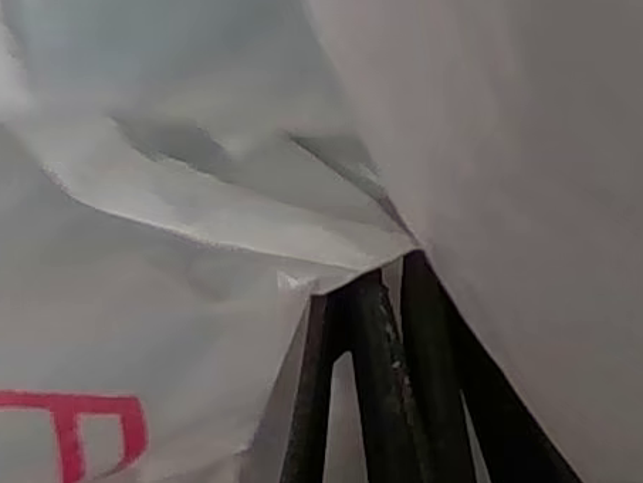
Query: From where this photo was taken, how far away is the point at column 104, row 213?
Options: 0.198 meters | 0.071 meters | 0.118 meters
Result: 0.118 meters
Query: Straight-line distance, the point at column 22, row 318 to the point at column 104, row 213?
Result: 0.017 meters
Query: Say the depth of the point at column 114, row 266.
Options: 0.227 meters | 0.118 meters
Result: 0.118 meters
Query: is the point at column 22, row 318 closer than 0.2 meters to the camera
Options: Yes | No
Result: Yes
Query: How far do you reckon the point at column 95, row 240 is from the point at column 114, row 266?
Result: 0.004 meters
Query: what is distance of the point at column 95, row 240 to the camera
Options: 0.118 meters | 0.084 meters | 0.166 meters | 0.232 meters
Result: 0.118 meters
